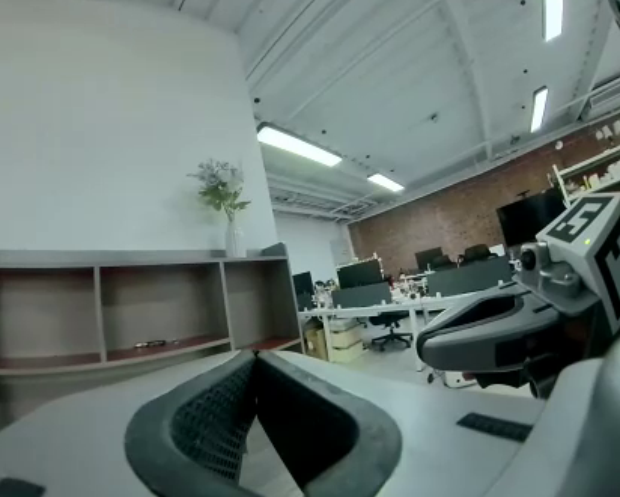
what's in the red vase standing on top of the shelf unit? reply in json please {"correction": "the vase isn't red, it's a whitish, pale one", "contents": "pale flowers with green leaves"}
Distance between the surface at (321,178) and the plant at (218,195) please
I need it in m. Roughly 4.82 m.
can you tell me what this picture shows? it's a view past dark gripper fingers of an office with a grey shelf unit, a vase of flowers, desks with monitors, and another robot gripper on the right.
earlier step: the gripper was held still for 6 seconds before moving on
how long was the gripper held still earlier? 6 seconds
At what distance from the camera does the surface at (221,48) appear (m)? 1.32 m.
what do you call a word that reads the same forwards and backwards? a palindrome
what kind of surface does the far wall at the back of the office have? it has a reddish-brown brick surface.
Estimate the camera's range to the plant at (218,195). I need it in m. The plant at (218,195) sits about 0.75 m away.
